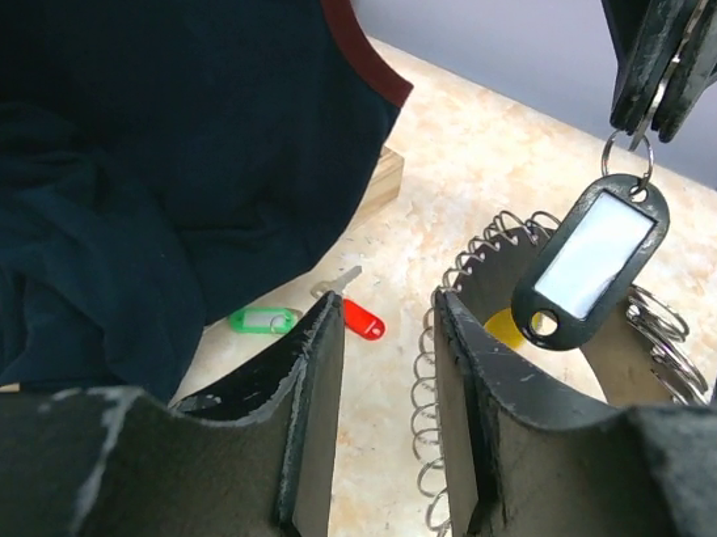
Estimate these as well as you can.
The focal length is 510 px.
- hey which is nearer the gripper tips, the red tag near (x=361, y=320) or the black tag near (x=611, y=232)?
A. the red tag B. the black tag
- B
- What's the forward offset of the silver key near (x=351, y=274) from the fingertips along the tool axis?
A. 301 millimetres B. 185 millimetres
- B
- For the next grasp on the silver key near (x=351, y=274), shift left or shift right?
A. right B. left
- B
